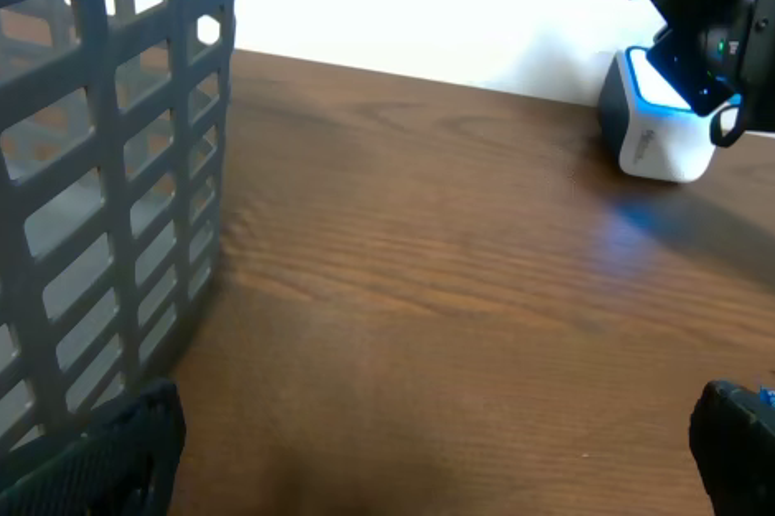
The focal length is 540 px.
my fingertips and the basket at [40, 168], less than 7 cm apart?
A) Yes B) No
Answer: B
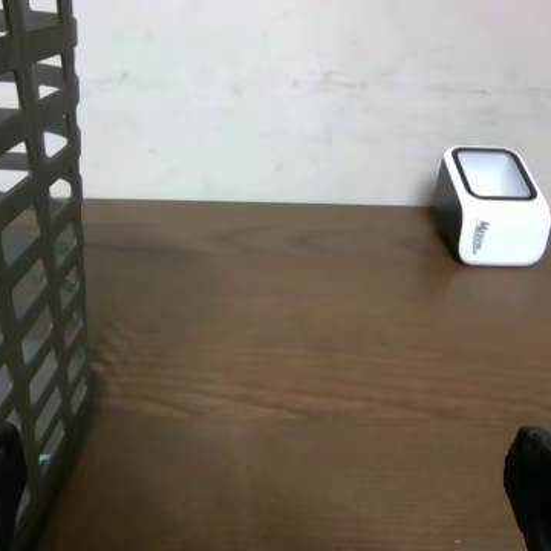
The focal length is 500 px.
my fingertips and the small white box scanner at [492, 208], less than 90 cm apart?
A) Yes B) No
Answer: A
